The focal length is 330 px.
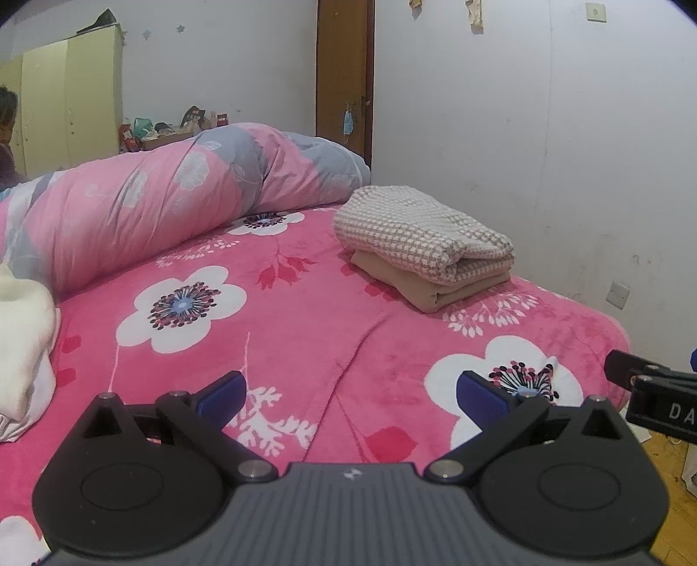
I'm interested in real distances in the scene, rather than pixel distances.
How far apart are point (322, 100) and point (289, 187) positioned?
2.062m

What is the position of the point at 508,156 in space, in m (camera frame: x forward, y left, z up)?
(1.248, -0.719, 0.633)

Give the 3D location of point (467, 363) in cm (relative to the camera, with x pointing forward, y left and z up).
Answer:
(40.5, -15.6, -8.9)

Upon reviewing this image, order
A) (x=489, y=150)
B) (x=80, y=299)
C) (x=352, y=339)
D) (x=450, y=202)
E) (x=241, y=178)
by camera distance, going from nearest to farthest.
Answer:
(x=352, y=339), (x=80, y=299), (x=241, y=178), (x=489, y=150), (x=450, y=202)

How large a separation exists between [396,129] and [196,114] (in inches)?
63.73

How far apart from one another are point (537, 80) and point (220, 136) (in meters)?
1.238

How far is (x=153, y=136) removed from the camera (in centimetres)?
195.4

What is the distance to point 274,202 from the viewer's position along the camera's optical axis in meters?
0.934

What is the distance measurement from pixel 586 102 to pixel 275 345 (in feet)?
4.405

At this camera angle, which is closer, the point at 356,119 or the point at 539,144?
the point at 539,144

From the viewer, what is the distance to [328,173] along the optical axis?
1005mm

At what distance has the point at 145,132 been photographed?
6.448 ft

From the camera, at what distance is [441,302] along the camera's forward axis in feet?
1.698

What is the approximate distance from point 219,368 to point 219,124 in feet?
7.577

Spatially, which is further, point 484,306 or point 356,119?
point 356,119

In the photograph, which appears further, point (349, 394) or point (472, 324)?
point (472, 324)

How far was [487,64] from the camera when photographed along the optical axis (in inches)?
43.95

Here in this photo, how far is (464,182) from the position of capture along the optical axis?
153.5 centimetres

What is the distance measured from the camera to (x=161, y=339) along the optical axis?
1.478 feet

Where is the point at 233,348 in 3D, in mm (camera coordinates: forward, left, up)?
(438, 164, -74)

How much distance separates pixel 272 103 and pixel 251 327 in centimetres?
269.5

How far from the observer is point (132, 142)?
1.889 meters

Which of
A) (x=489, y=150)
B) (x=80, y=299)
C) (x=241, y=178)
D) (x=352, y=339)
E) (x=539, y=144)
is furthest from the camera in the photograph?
(x=489, y=150)
